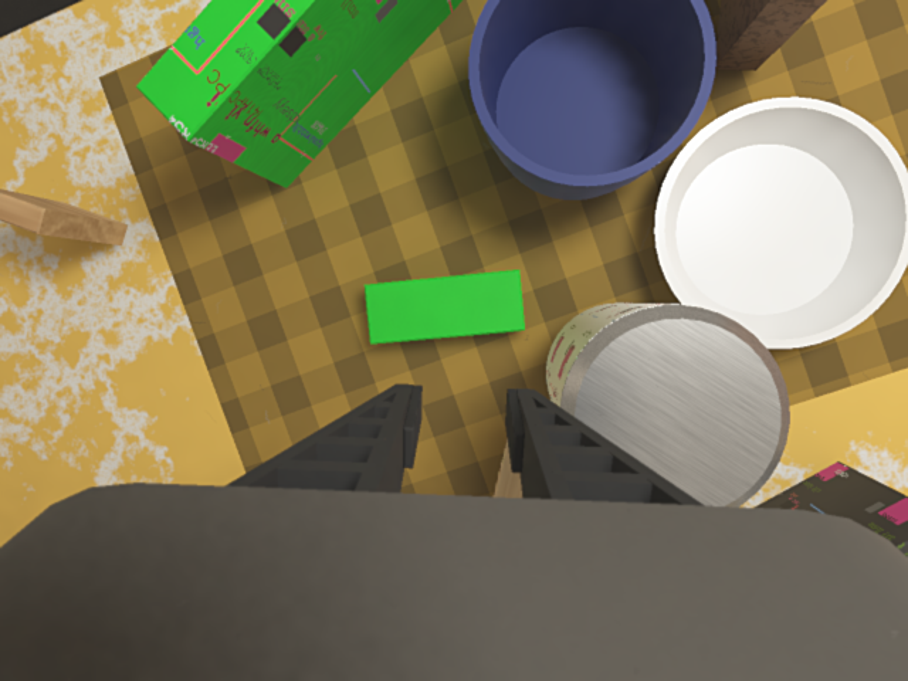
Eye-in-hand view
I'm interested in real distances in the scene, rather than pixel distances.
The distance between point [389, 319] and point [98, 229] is 5.8 in.
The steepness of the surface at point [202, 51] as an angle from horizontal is 0°.
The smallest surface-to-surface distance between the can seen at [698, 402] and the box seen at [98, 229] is 8.8 in.
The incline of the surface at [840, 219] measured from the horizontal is 0°.
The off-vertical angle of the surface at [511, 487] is 90°.
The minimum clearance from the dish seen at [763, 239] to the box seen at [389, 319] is 2.4 in.
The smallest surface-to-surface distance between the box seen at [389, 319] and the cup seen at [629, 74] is 1.4 in.
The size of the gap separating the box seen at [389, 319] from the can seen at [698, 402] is 0.6 in.
